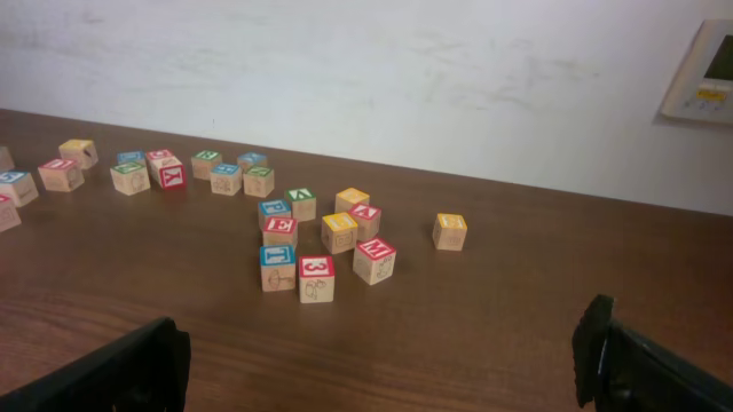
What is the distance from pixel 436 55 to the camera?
531 mm

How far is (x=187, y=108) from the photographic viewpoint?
629 mm

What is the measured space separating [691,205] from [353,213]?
560mm

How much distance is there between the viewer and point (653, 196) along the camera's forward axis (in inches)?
23.14

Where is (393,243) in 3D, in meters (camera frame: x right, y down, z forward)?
(0.035, 0.045, 0.434)

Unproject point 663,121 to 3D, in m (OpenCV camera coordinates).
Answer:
(0.434, -0.119, 0.531)

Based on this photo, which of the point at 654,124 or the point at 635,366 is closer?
the point at 635,366

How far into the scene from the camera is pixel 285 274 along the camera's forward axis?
340mm

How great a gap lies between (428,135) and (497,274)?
269 mm

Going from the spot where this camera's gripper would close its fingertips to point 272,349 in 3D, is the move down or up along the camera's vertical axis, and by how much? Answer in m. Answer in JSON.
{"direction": "down", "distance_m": 0.079}

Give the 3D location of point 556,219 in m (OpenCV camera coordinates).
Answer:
(0.271, 0.020, 0.521)

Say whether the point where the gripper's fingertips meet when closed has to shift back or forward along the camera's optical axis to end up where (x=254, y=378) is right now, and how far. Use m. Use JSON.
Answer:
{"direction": "forward", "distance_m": 0.173}

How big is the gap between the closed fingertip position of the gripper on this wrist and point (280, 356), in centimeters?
21.8

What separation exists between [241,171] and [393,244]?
224 millimetres

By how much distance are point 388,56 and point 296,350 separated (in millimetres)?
425

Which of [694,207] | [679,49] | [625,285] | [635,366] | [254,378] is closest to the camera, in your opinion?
[635,366]

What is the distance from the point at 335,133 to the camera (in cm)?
61.3

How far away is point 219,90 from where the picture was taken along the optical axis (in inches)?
23.87

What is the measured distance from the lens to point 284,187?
52.6 centimetres

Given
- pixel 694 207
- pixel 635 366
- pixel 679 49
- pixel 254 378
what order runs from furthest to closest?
pixel 694 207, pixel 679 49, pixel 254 378, pixel 635 366

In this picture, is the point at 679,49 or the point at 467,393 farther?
the point at 679,49

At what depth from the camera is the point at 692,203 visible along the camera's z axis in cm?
58.4

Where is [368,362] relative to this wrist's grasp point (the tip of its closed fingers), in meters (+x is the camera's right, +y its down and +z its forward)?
(0.004, 0.088, 0.195)

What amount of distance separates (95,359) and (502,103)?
1.888 ft

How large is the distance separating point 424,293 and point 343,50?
1.229 feet

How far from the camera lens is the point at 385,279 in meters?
0.375

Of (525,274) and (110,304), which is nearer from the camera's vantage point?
(110,304)
